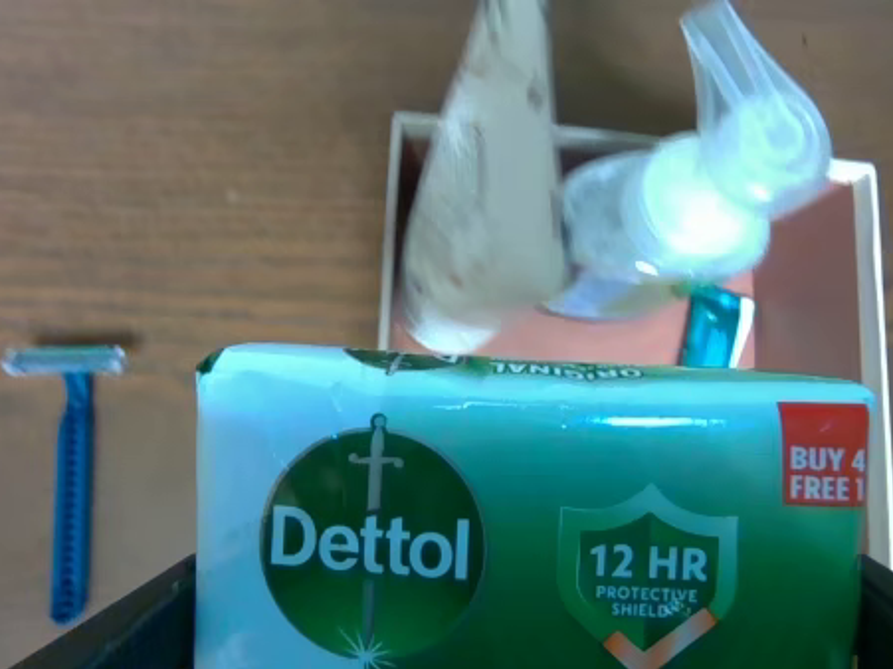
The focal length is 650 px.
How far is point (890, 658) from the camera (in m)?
0.07
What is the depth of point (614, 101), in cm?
34.0
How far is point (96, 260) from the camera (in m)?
0.29
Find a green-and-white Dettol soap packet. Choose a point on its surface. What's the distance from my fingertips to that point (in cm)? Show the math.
Where the fingertips would meet: at (499, 585), depth: about 9.5 cm
Green-and-white Dettol soap packet: at (511, 535), depth: about 7.6 cm
Ahead = object depth - fingertip depth = 7.6 - 9.5 = -1.9 cm
Right of the fingertips: about 0.2 cm
Down from the fingertips: about -1.3 cm
Straight-line distance = sqrt(ahead^2 + right^2 + down^2) = sqrt((-1.9)^2 + 0.2^2 + (-1.3)^2) = 2.3 cm
